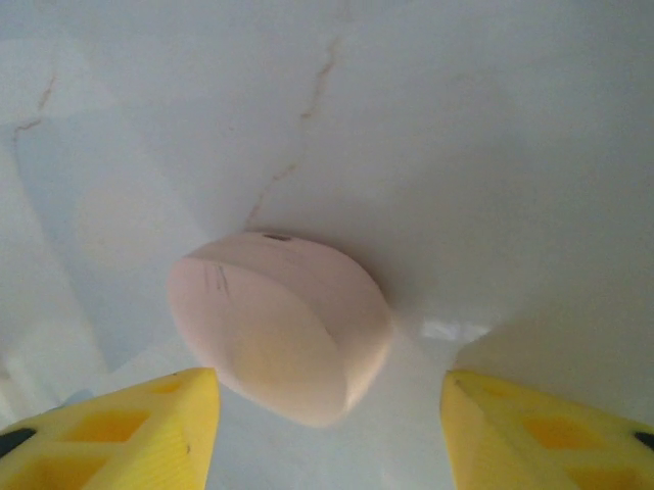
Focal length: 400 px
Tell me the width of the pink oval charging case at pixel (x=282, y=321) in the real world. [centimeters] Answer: 5.4
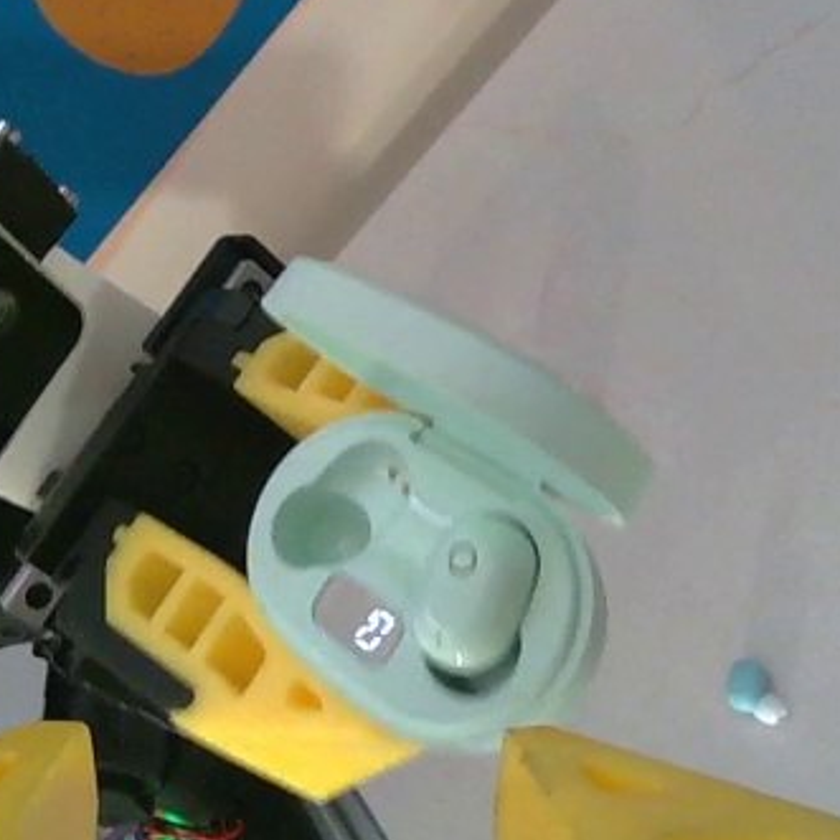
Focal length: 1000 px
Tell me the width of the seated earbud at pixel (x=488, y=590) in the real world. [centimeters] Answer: 1.3
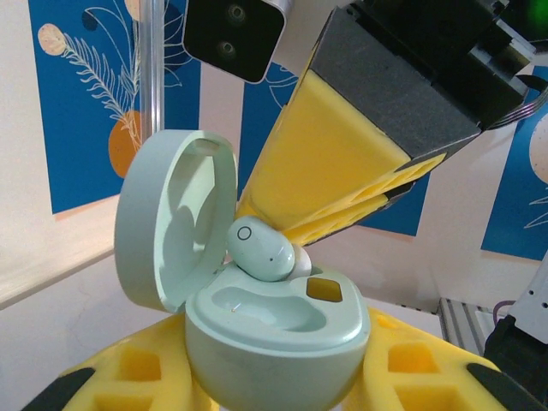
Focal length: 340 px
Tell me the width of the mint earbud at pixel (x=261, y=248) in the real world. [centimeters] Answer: 1.4
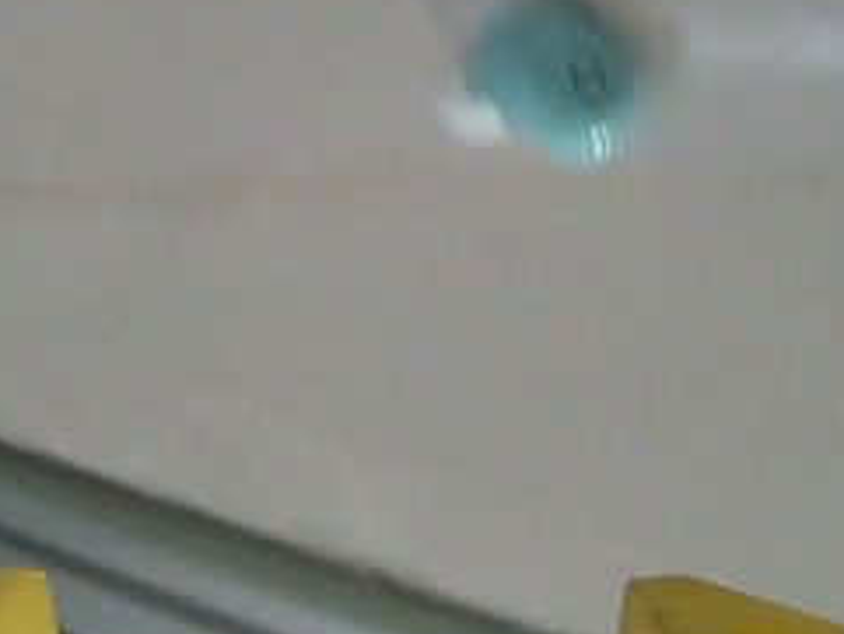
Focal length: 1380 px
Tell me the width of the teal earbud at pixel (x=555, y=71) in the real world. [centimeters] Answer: 2.2
